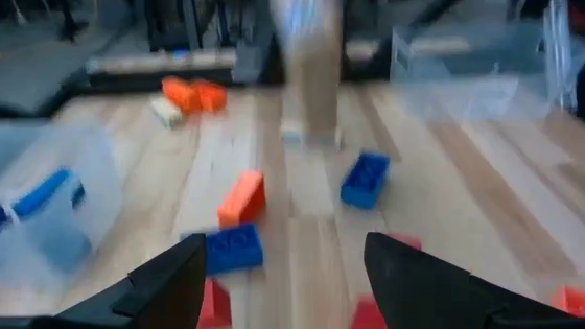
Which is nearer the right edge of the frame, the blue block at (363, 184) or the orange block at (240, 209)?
the blue block
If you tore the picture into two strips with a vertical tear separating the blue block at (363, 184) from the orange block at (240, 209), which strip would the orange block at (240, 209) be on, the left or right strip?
left
